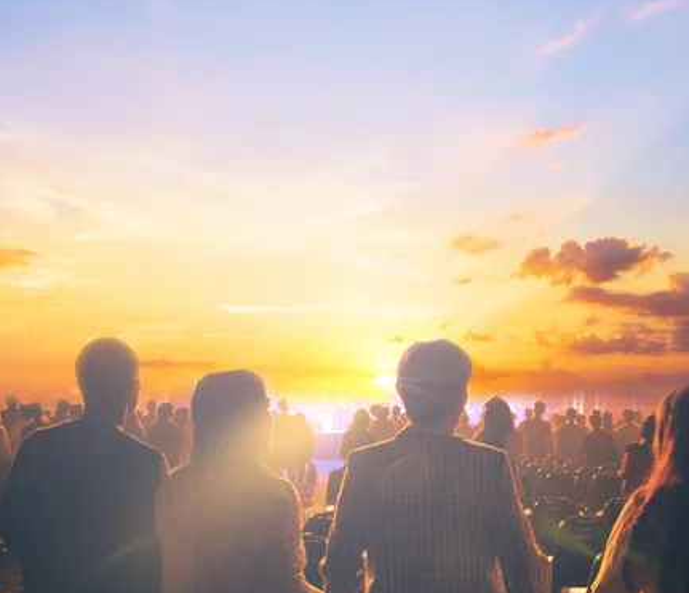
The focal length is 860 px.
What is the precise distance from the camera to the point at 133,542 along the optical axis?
2.78m

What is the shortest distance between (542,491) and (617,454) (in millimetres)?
2158

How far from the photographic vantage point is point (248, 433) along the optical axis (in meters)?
2.64

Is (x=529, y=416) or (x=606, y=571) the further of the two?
(x=529, y=416)

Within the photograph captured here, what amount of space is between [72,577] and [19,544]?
0.76 ft

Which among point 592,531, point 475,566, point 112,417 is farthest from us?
point 592,531

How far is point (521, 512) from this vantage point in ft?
8.28

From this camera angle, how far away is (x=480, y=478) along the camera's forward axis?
249 centimetres

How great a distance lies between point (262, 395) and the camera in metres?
2.71

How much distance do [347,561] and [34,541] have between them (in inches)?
41.4

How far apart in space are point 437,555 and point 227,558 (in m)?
0.63

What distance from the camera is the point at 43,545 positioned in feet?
9.25

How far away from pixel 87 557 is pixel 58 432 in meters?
0.42

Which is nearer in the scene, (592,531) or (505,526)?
(505,526)

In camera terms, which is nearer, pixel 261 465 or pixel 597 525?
pixel 261 465

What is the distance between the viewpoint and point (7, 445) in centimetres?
1105

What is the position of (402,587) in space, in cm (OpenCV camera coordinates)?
(17, 84, 246)

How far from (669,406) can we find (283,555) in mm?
1228

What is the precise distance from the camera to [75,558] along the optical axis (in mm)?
2790

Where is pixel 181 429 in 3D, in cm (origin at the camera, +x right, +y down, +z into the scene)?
(-196, 160, 1042)

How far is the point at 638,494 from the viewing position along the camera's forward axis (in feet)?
8.21

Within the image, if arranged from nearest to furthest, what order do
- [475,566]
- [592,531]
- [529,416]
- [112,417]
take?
[475,566] → [112,417] → [592,531] → [529,416]

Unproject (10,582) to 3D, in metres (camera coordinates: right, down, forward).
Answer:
(-3.81, 3.27, 9.91)
